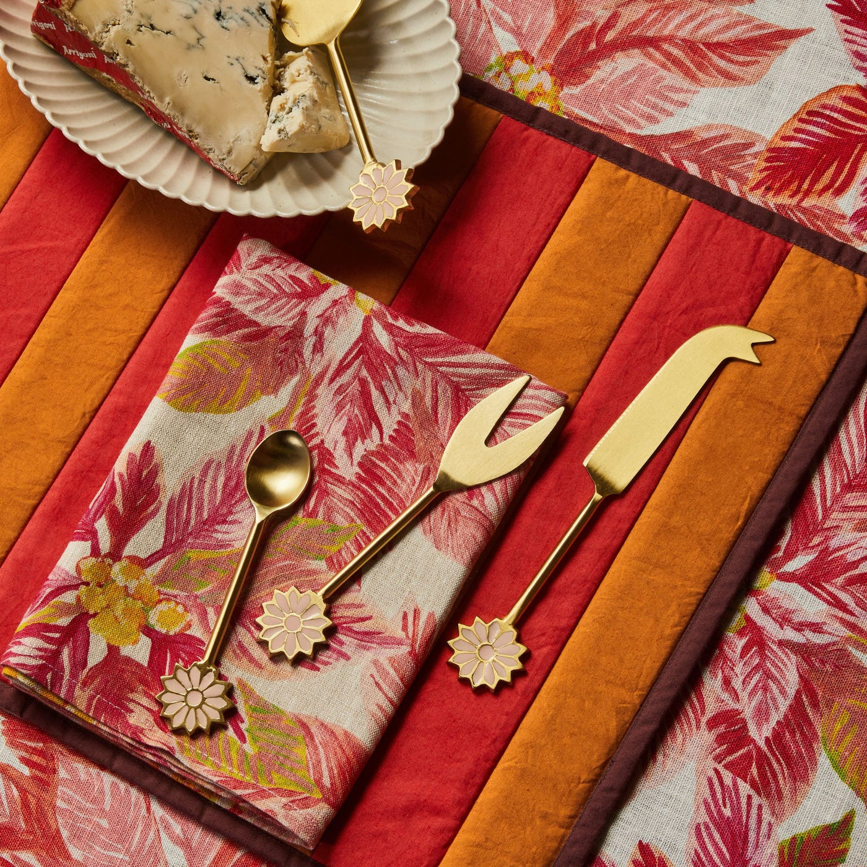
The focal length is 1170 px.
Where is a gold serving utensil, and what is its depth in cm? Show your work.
Location: (609, 479)
Opposite edges: (464, 679), (726, 325)
Size in the image = √((726 - 464)² + (679 - 325)²) = 440 px
Actual size ≈ 19.5 cm
Distance from the camera = focal length × actual size / size in the image = 1170 × 19.5 / 440 = 51.9 cm
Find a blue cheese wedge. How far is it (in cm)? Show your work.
Location: (304, 108)
Opposite edges: (304, 49), (304, 153)
Size in the image = 153 - 49 = 104 px
Actual size ≈ 4.4 cm
Distance from the camera = focal length × actual size / size in the image = 1170 × 4.4 / 104 = 49.5 cm
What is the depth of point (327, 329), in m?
0.514
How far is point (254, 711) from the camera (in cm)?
49.3
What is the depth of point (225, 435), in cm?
50.9
